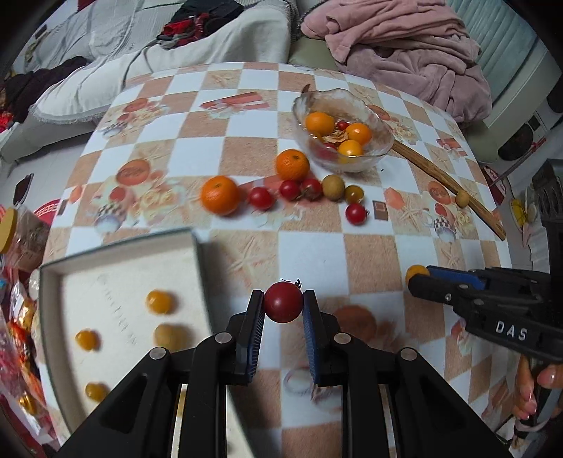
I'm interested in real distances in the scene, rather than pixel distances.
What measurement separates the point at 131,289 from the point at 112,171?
164 mm

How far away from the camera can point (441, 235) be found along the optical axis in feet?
0.771

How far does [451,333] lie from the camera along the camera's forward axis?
0.620 ft

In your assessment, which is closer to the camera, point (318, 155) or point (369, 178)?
point (318, 155)

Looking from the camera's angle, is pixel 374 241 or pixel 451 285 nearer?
pixel 451 285

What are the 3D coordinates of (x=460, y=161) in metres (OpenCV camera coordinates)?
(0.355, -0.159, 0.307)

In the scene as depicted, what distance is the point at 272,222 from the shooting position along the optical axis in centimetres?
21.0

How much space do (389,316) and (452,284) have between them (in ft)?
0.298

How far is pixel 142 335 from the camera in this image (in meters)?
0.151

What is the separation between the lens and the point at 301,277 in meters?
0.195

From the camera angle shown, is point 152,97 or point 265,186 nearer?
point 265,186

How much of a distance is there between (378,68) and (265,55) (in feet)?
1.139

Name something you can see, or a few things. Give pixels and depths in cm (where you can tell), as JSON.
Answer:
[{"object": "white tray", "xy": [53, 282]}, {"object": "red cherry tomato", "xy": [283, 302], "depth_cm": 10.3}]

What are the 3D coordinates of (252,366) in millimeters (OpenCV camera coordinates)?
(-11, 43, 65)

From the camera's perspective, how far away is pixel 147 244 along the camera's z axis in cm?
16.3

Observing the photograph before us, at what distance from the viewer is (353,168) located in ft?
0.720

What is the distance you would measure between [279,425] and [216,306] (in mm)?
126

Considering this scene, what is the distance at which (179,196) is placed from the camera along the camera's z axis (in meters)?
0.208
